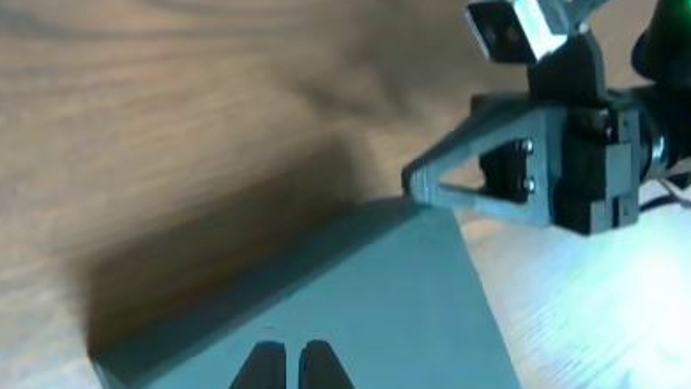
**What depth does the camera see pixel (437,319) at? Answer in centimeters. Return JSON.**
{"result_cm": 33}

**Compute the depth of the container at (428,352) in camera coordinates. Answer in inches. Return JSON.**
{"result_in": 13}

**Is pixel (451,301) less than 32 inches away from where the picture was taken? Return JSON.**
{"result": true}

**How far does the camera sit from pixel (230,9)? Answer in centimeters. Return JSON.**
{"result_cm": 37}

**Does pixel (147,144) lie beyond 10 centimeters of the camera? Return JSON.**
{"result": true}

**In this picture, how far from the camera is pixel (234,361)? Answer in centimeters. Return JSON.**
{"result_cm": 26}

